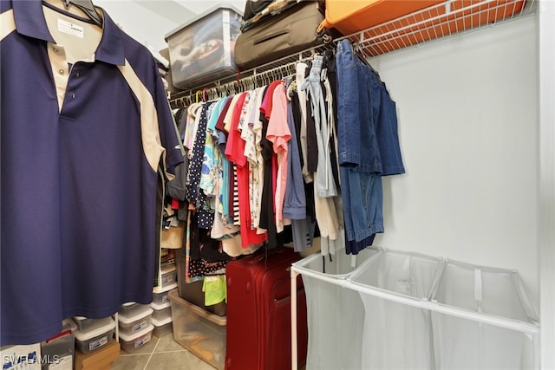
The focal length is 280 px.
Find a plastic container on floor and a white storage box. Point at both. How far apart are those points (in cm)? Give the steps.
Plastic container on floor: at (94, 337), depth ~ 136.7 cm
White storage box: at (205, 48), depth ~ 144.9 cm
Gap across the image ~ 152.7 cm
Depth gap = 144.9 - 136.7 = 8.2 cm
Straight-line distance = sqrt(gap across the image**2 + depth gap**2) = sqrt(152.7**2 + 8.2**2) = 152.9 cm
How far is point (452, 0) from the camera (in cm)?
97.2
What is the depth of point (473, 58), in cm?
113.8
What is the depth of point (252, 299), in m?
1.255
